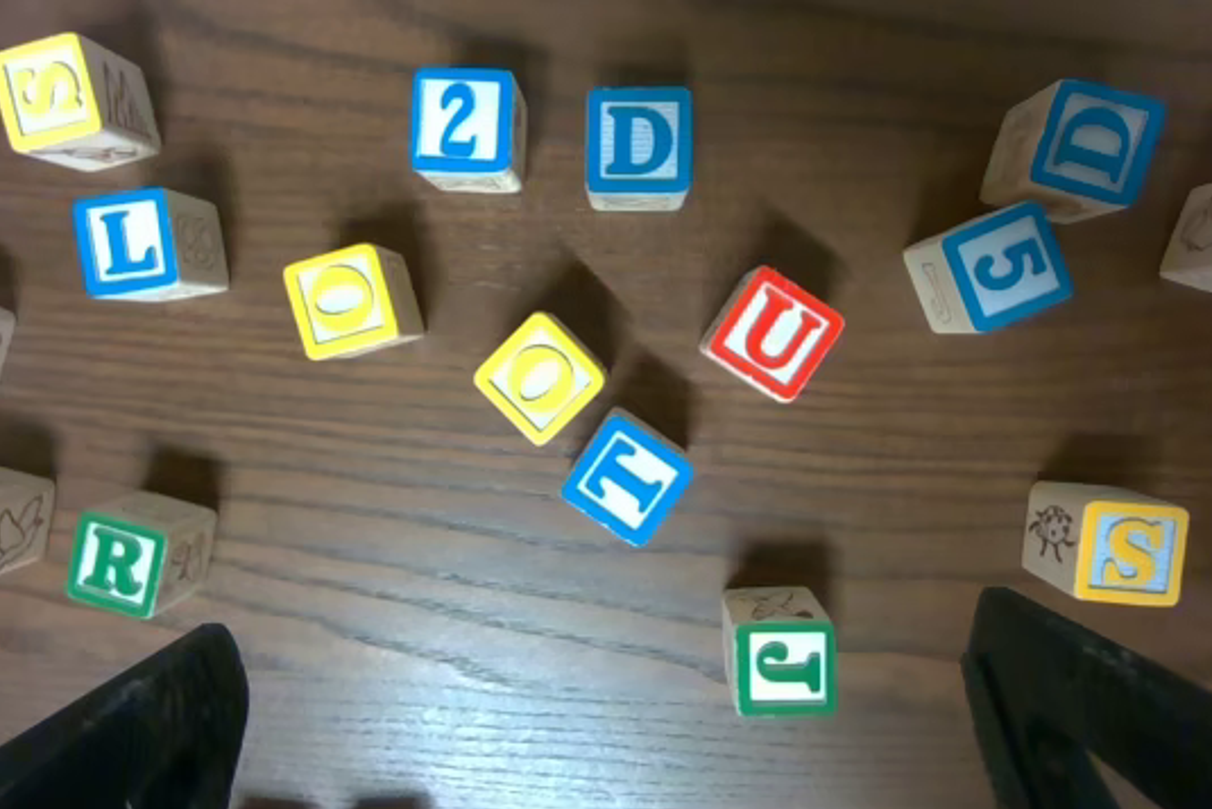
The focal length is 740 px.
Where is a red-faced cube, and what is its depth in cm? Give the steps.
Position in the image: (771, 336)
Opposite edges: (727, 304), (818, 364)
Apparent size = √((818 − 727)² + (364 − 304)²) = 109 px
Real size ≈ 3.2 cm
Distance = focal length × real size ÷ apparent size = 740 × 3.2 ÷ 109 = 21.7 cm
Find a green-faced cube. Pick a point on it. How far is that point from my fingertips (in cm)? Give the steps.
Where the fingertips would meet: pixel (585, 674), depth ≈ 9.5 cm
Green-faced cube: pixel (778, 622), depth ≈ 22.2 cm
Forward = object depth − fingertip depth = 22.2 − 9.5 = 12.7 cm
Right of the fingertips ≈ 5.8 cm
Down from the fingertips ≈ 3.1 cm
Total distance = √(forward² + right² + down²) = √(12.7² + 5.8² + 3.1²) = 14.3 cm
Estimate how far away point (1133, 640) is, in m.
0.245
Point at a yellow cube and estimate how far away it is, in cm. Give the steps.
Position in the image: (540, 377)
Opposite edges: (505, 414), (577, 342)
Apparent size = √((577 − 505)² + (414 − 342)²) = 102 px
Real size ≈ 3.0 cm
Distance = focal length × real size ÷ apparent size = 740 × 3.0 ÷ 102 = 21.8 cm
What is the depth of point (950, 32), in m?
0.232
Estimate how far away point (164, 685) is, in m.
0.079
